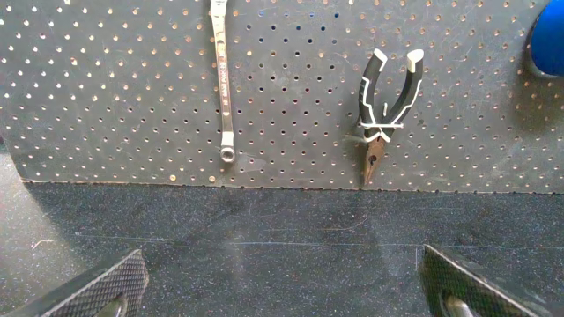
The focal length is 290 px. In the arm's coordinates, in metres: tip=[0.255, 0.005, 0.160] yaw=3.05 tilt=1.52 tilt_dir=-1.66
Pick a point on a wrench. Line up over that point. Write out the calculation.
Wrench: pixel (223, 79)
Where the gripper would land: below the picture
Gap right in the picture: about -0.073 m
Gap up in the picture: about 0.238 m
Picture right, in the arm's axes = (cos(yaw), sin(yaw)) = (cos(3.05), sin(3.05)) = (-0.996, 0.091)
Picture up, in the arm's axes = (-sin(yaw), cos(yaw)) = (-0.091, -0.996)
Move = gap right * picture right + gap up * picture up = -0.073 * (-0.996, 0.091) + 0.238 * (-0.091, -0.996) = (0.051, -0.244) m
Goal = tip + move = (0.255, 0.005) + (0.051, -0.244) = (0.306, -0.239) m
Distance to move = sqrt(0.051^2 + (-0.244)^2) = 0.249 m
Already lined up (within 0.02 m)? 0.249 >= 0.02, so no
